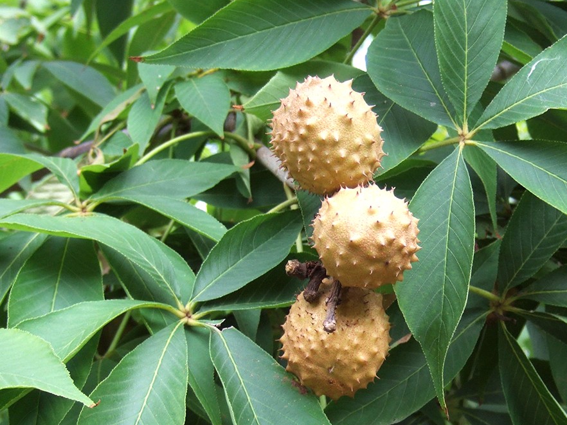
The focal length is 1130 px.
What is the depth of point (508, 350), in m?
0.490
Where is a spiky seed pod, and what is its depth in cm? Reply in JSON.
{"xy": [327, 135], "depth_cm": 43.4}
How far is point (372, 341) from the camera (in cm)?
43.3
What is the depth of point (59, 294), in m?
0.470
